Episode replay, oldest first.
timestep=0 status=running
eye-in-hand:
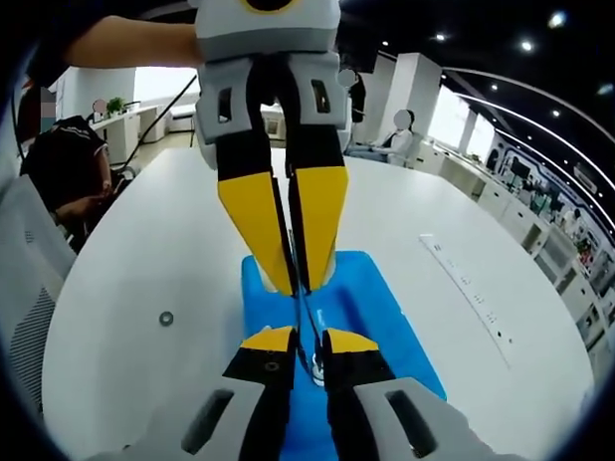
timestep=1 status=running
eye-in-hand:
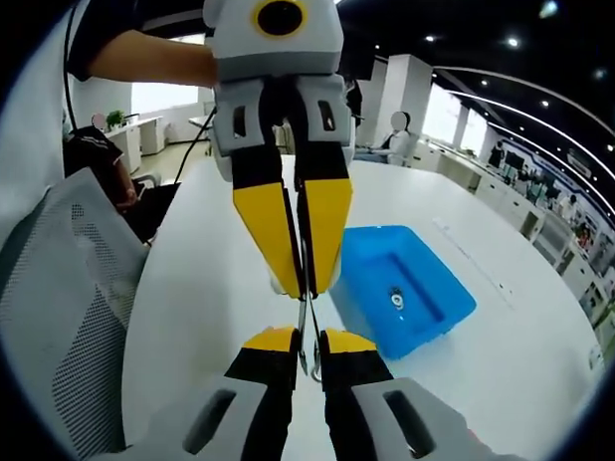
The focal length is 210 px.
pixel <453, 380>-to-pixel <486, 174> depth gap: 168 centimeters
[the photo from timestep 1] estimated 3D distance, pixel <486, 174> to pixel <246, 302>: 287 centimeters
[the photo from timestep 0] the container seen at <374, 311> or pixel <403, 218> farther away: Pixel <403, 218>
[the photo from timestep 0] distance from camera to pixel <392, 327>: 15 centimeters
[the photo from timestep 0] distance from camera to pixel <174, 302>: 17 centimeters
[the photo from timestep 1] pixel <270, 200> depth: 8 centimeters
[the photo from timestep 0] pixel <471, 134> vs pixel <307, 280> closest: Pixel <307, 280>
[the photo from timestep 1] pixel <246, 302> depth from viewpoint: 22 centimeters
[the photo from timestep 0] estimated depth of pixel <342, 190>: 8 centimeters
